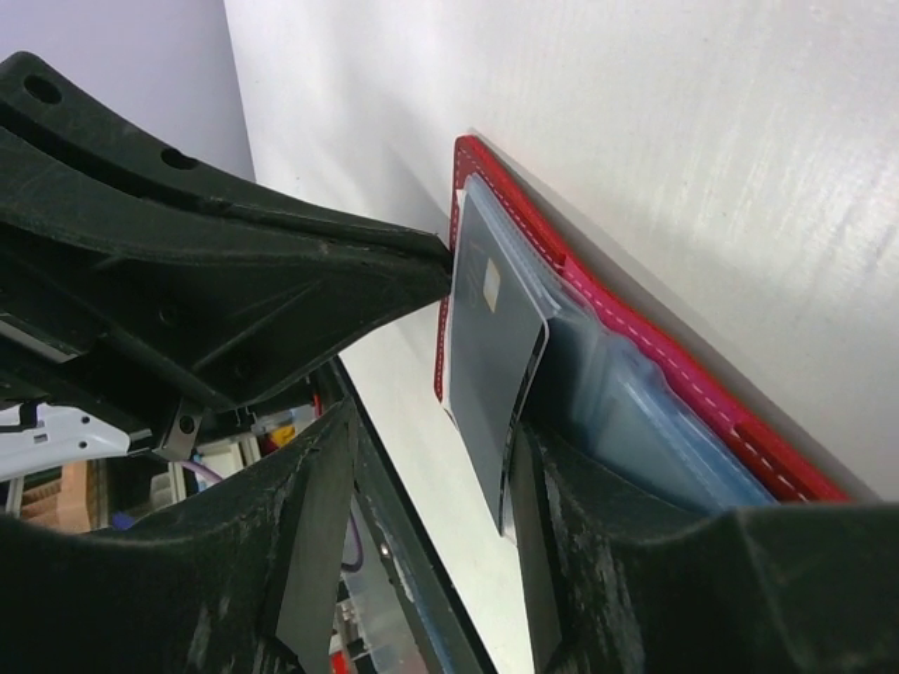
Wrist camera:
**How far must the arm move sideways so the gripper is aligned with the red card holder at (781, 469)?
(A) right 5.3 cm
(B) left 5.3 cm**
(A)

